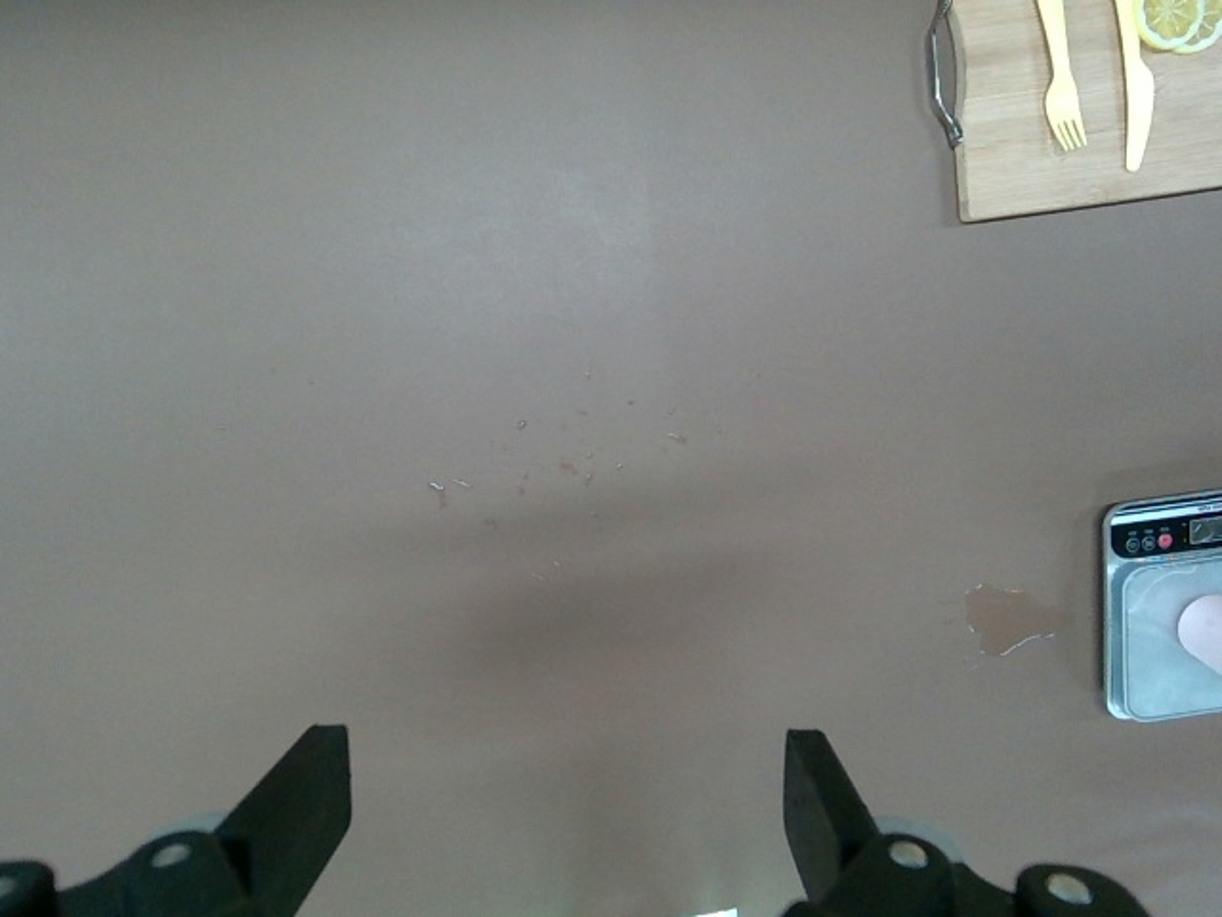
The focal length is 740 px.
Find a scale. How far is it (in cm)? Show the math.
Pixel: (1159, 543)
Edge pixels: (1161, 497), (1161, 719)
Span in pixels = 719 − 497 = 222 px
Physical span ≈ 20.3 cm
Depth = focal length × physical span / span in pixels = 740 × 20.3 / 222 = 67.7 cm
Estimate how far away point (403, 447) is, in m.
0.609
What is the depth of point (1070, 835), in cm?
70.8
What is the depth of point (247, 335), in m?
0.586
